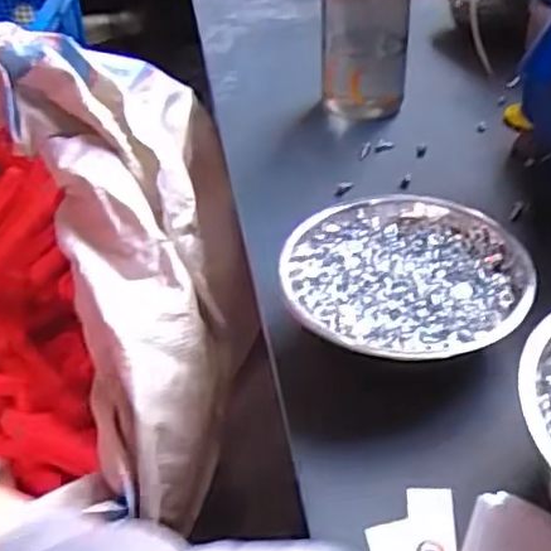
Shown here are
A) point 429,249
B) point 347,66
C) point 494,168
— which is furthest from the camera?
point 347,66

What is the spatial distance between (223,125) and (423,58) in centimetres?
31.9

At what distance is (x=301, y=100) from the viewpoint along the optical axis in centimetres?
81.2

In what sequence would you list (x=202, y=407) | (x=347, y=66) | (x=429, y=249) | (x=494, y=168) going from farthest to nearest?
(x=347, y=66) → (x=494, y=168) → (x=202, y=407) → (x=429, y=249)

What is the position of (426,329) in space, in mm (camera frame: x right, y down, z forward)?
(96, 34, 447)

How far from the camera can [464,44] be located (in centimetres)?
91.1

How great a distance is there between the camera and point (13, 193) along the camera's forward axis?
880 millimetres

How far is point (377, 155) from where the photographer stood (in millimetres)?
708

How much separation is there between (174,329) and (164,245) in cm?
8.1

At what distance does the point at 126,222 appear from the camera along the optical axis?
647 mm

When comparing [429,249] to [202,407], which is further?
[202,407]

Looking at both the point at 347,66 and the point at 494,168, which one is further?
the point at 347,66

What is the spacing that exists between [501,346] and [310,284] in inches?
5.39

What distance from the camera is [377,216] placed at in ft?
1.763

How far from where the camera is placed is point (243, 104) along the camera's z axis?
83.6 centimetres

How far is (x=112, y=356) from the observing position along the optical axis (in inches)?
23.85

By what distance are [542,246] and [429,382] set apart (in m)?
0.187

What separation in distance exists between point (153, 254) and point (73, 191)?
0.107 meters

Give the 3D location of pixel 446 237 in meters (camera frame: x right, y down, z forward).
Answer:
(0.130, -0.029, 0.524)

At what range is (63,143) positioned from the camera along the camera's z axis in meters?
0.695

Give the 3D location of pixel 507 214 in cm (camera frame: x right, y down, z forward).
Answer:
(20.6, -5.4, 60.7)

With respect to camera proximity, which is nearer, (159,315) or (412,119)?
(159,315)

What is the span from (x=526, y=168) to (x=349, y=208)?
0.241 m
